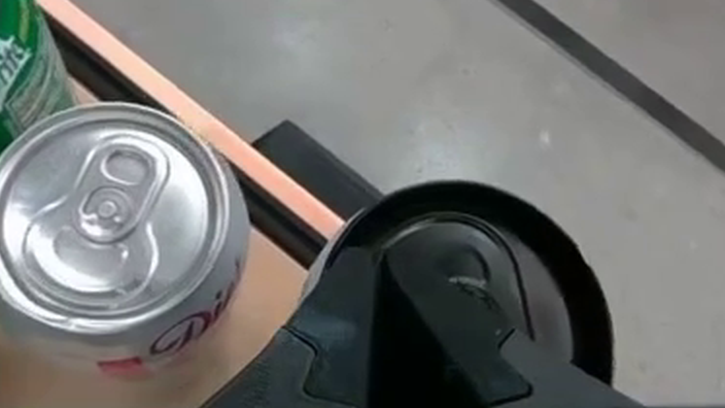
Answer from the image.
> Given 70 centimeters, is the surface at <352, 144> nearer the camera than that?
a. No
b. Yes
a.
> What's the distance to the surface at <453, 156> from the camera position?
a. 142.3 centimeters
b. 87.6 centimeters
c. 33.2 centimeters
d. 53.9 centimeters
a.
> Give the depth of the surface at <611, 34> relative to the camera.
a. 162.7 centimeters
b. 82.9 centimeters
a.
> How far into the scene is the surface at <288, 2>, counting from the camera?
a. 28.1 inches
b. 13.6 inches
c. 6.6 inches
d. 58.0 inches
d.
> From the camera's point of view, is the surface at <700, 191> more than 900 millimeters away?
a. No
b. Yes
b.
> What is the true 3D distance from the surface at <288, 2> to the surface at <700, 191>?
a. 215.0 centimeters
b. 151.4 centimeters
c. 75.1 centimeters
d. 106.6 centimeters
d.
